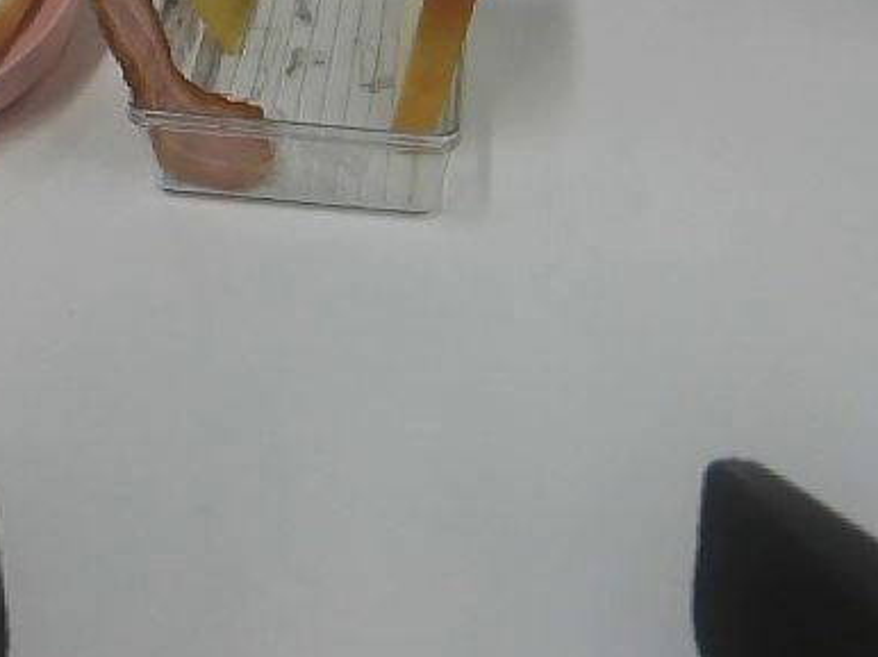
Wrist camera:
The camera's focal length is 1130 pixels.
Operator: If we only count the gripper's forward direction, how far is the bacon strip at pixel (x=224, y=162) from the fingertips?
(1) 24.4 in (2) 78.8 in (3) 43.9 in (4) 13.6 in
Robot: 4
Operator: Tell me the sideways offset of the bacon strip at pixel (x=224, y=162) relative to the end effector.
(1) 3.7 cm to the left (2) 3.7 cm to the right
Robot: 1
